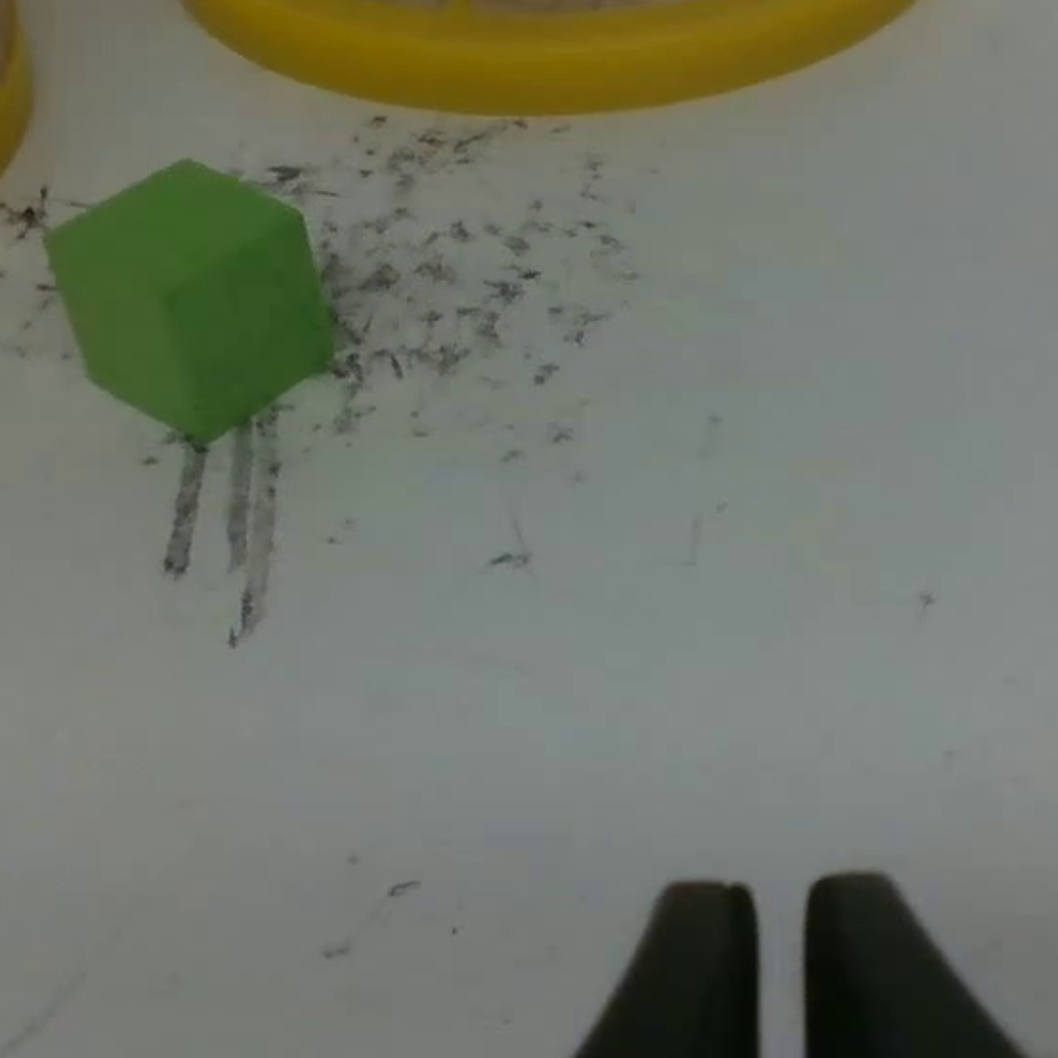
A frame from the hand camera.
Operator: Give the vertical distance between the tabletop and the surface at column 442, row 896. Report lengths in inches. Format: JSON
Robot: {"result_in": 0.0}
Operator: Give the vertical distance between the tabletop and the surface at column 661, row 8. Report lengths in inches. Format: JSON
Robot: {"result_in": 0.7}
